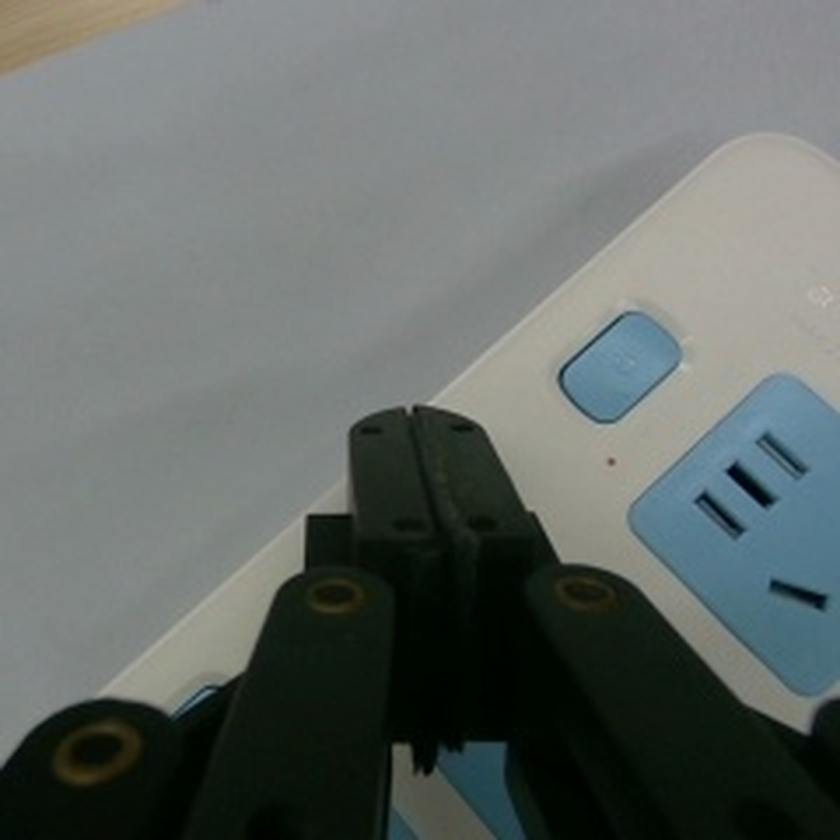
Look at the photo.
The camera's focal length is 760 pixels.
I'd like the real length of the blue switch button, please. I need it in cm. Roughly 1.8 cm
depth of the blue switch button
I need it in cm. Roughly 11.5 cm
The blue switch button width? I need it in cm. Roughly 1.1 cm
